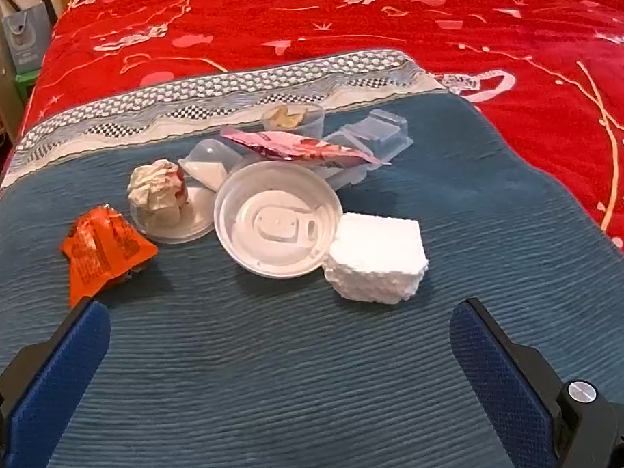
Question: If objects were handed over in order from the top of the image to the bottom, which of the pink wrapper located at (301, 148) or the orange snack wrapper located at (103, 254) would be handed over first?
Answer: the pink wrapper

Question: Starting at the white round lid in the picture, which direction, left or right, leads horizontally to the white foam block located at (376, 257)?
Answer: right

Question: With x increasing rightward, is the step dx from the image centre to the orange snack wrapper located at (103, 254) positive?
Answer: no

Question: Reading the scene left to right like a line of text, which comes first, the white foam block located at (376, 257) or the white round lid?
Answer: the white round lid

Question: A box must be placed so both the orange snack wrapper located at (103, 254) and the pink wrapper located at (301, 148) are to its left in the image. Which one should it sit just beside, the pink wrapper located at (301, 148) or the orange snack wrapper located at (103, 254)?
Answer: the pink wrapper

Question: Working up from the photo's lower edge, would the white foam block located at (376, 257) be met later than the pink wrapper located at (301, 148)?
Answer: no

